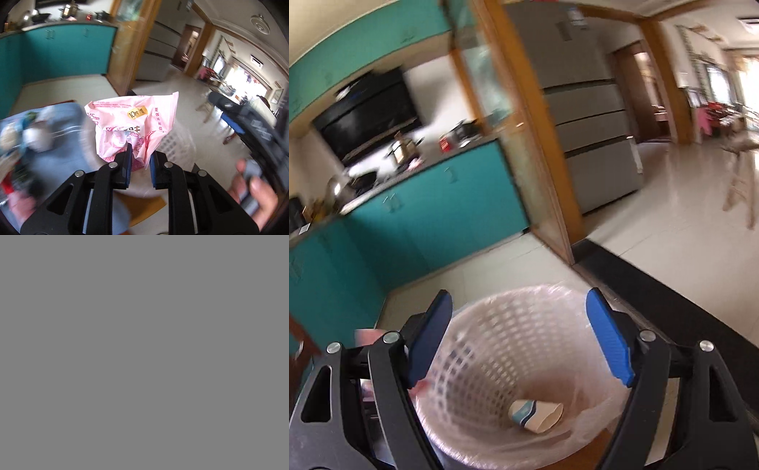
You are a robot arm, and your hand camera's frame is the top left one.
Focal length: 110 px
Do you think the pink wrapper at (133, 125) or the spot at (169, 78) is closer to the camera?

the pink wrapper at (133, 125)

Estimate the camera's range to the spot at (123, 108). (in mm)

110 mm

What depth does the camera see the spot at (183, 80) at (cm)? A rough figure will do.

277 cm

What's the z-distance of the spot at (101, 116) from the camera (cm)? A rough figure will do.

11 cm

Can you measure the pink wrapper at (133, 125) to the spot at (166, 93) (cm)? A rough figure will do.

170 cm

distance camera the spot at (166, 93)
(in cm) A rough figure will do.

170 cm

